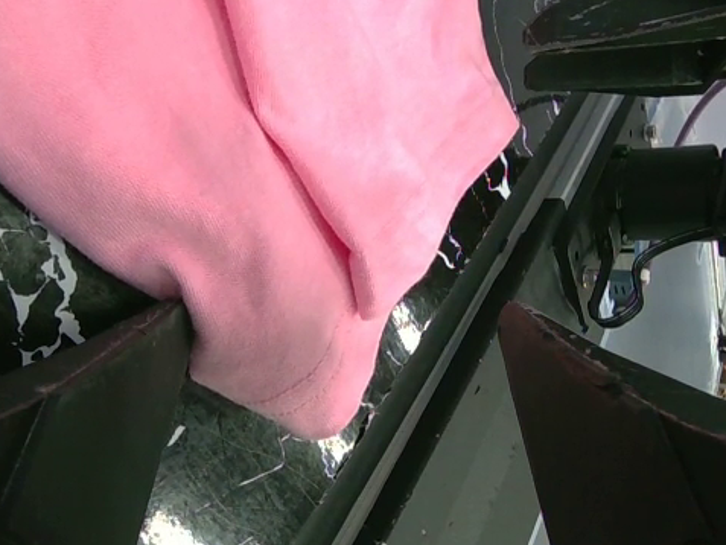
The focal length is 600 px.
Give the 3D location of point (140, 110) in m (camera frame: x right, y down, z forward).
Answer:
(-0.051, -0.037, 0.132)

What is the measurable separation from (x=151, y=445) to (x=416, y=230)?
104 mm

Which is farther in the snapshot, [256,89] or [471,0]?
[471,0]

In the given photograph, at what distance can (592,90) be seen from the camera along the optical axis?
0.288 meters

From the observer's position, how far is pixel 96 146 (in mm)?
125

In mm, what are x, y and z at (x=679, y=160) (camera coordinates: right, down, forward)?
(199, -70, 373)

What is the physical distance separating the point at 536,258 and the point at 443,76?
0.134m

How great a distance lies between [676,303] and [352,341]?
0.553m

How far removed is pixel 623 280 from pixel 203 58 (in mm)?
352

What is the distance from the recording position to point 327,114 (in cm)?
16.8

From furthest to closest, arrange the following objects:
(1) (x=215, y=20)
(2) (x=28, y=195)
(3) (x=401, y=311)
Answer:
1. (3) (x=401, y=311)
2. (1) (x=215, y=20)
3. (2) (x=28, y=195)

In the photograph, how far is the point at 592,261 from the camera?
382 millimetres

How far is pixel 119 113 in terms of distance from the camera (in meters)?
0.129

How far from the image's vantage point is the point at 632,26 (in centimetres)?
22.8

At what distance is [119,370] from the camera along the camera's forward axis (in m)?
0.108

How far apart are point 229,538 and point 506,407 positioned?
0.570 ft

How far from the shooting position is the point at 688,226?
37.1 centimetres

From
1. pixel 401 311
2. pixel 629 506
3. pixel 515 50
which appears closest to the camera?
pixel 629 506

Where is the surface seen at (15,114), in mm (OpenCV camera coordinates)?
(-68, -31, 112)

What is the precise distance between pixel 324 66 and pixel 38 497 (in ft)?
0.420

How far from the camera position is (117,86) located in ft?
0.420

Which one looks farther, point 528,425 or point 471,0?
point 471,0

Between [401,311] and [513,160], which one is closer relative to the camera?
[401,311]
